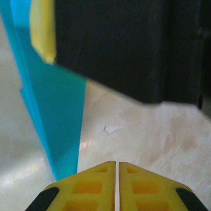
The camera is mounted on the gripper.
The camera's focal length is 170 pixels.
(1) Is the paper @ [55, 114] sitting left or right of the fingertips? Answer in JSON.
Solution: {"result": "left"}
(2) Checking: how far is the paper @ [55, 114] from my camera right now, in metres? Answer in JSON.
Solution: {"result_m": 0.110}
